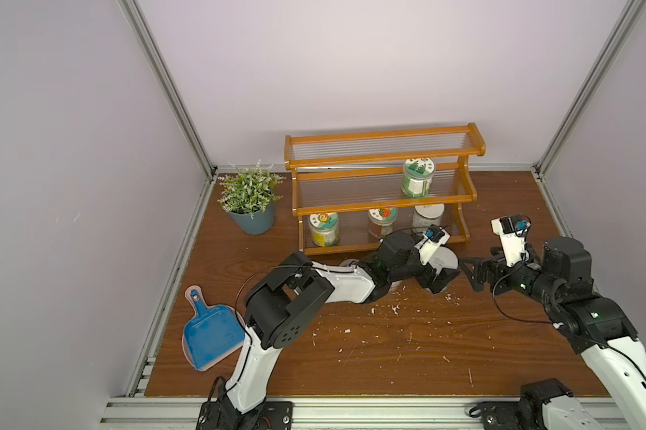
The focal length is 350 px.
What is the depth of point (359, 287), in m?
0.67
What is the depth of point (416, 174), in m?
0.90
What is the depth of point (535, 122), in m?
1.11
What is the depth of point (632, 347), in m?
0.47
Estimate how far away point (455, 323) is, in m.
0.89
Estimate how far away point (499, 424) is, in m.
0.74
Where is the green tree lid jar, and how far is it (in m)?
(417, 179), 0.904 m
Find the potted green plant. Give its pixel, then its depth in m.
(249, 196), 0.965 m
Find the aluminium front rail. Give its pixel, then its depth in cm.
(394, 421), 76.6 cm
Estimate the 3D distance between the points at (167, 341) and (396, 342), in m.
0.57
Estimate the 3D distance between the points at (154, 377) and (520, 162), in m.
1.30
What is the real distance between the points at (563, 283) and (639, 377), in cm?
14.0
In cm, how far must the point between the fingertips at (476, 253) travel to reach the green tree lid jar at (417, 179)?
25.2
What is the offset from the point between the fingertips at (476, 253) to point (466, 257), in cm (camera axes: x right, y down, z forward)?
-3.7, -0.1, -5.2
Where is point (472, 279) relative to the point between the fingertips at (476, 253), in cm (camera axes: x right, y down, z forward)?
-3.2, 3.9, -6.7
